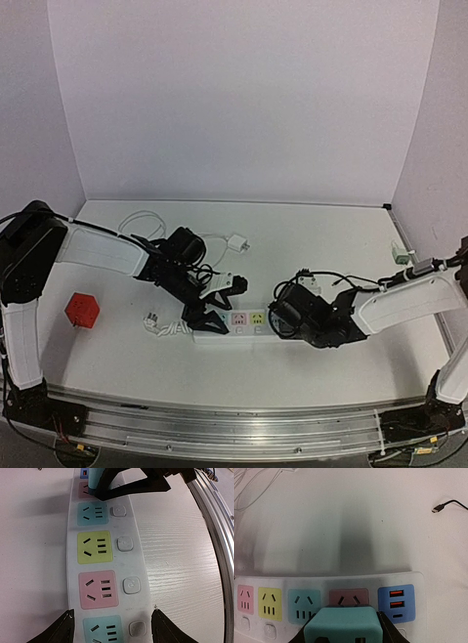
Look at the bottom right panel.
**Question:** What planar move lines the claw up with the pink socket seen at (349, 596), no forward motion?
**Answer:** 0.1 cm right and 1.4 cm up should do it.

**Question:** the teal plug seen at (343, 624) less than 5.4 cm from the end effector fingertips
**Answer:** yes

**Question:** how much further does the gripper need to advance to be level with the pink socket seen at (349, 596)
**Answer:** 1.3 cm from the fingertips.

